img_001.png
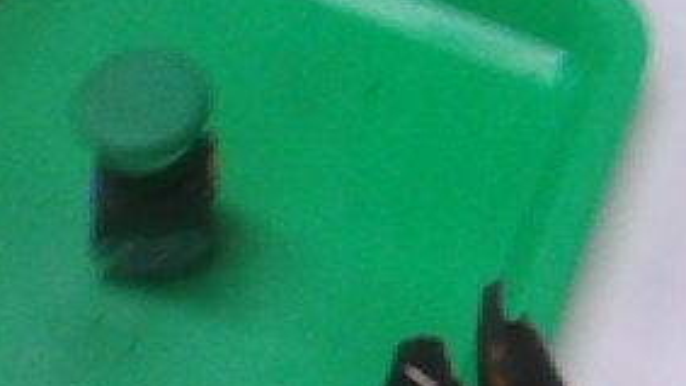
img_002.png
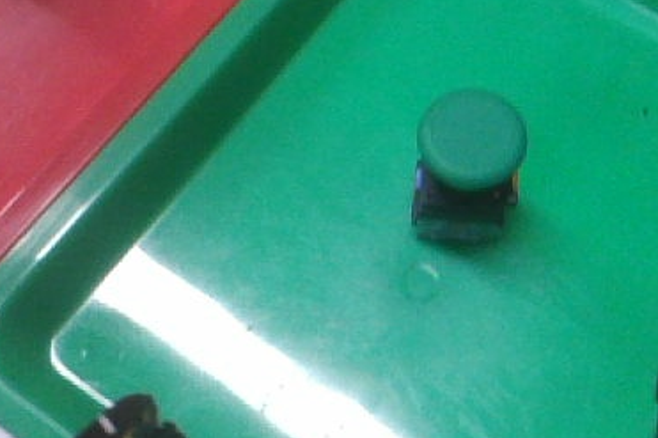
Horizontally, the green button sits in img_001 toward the left.
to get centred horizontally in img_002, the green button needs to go left.
